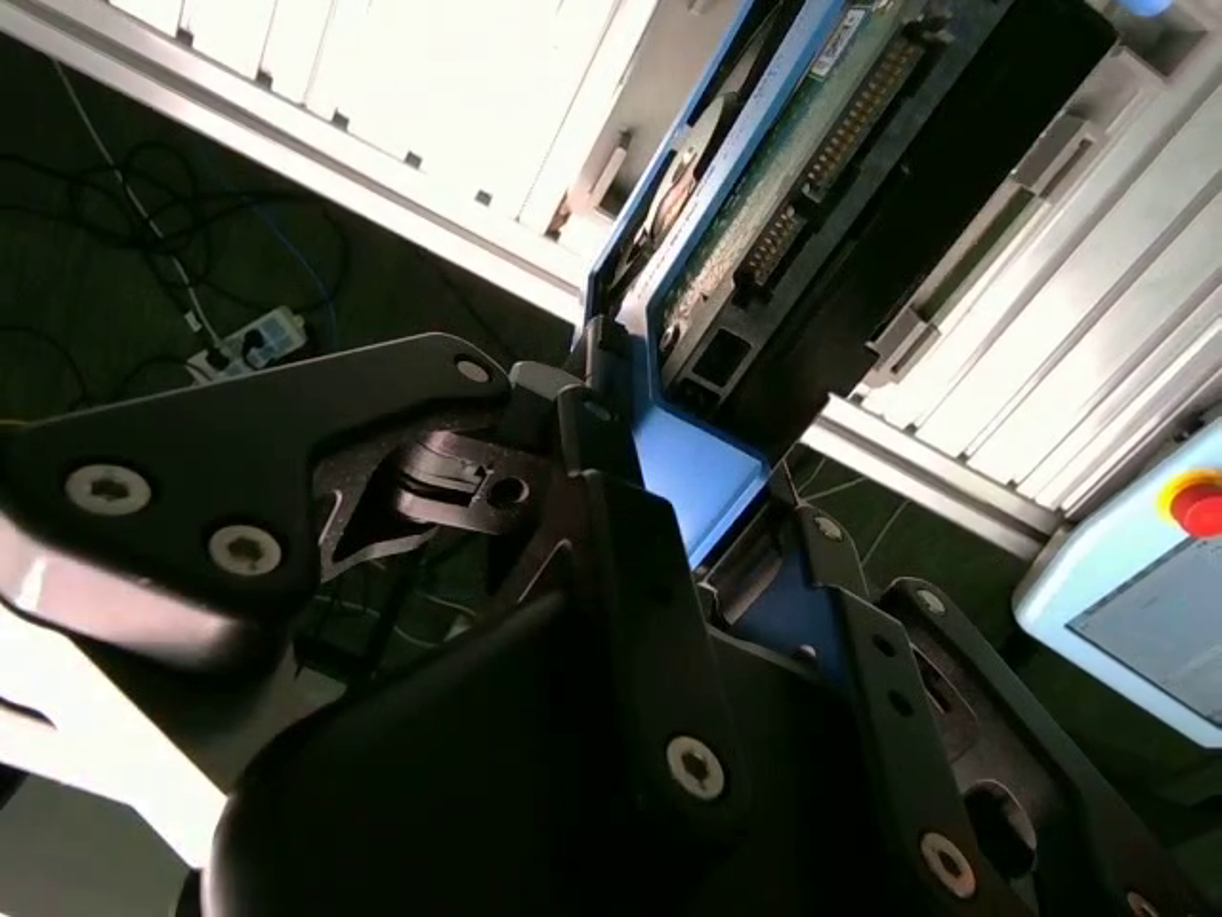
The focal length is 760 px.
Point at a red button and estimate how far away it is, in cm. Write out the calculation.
Location: (1198, 505)
Endpoints: (1196, 484), (1196, 535)
Size in the image = 535 − 484 = 51 px
True size ≈ 2.8 cm
Distance from the camera = focal length × true size ÷ size in the image = 760 × 2.8 ÷ 51 = 41.7 cm
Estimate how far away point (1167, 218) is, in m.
0.379
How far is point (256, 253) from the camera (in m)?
1.268
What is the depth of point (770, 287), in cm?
12.2
